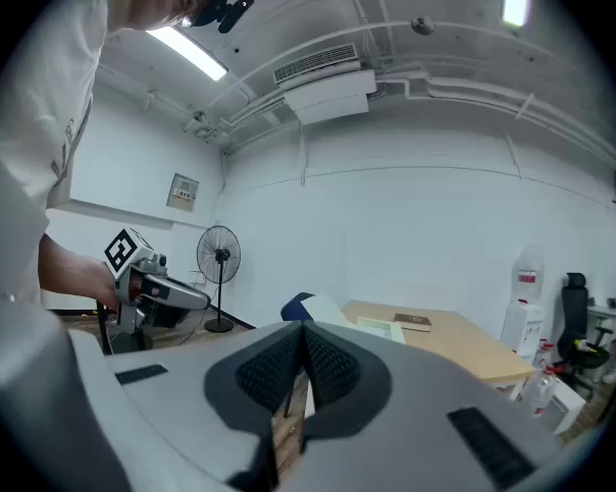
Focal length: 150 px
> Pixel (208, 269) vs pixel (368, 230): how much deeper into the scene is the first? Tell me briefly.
About 0.50 m.
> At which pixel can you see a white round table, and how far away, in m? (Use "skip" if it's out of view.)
skip
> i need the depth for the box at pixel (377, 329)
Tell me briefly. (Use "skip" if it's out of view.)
About 0.74 m from the camera.
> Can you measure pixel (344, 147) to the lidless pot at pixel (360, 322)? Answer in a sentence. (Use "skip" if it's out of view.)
skip
